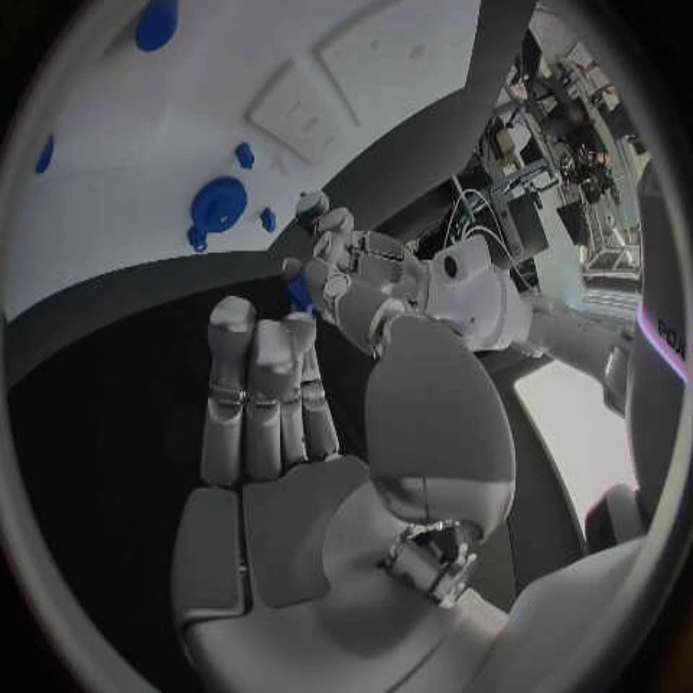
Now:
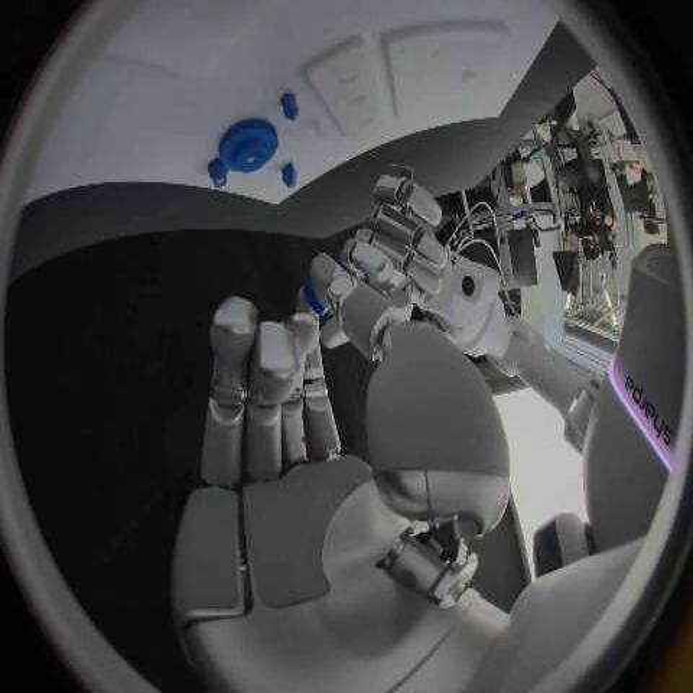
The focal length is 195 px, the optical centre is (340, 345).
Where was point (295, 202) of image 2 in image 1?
[283, 243]
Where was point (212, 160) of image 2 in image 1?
[189, 229]
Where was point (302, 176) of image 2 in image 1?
[280, 217]
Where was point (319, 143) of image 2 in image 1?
[289, 179]
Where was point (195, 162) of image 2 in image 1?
[174, 235]
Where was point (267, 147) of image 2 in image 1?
[236, 202]
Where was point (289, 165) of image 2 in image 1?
[266, 210]
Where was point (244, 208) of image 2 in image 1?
[236, 262]
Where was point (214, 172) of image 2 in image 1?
[193, 240]
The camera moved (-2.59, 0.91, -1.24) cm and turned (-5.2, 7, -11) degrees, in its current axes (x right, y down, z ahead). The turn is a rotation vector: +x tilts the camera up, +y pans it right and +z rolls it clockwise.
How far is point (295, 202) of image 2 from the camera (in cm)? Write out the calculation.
In image 1: (283, 243)
Lens distortion: too large to triangulate
Estimated depth ~ 34.6 cm
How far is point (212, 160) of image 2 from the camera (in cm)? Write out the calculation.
In image 1: (189, 229)
Lens distortion: too large to triangulate
Estimated depth ~ 14.1 cm
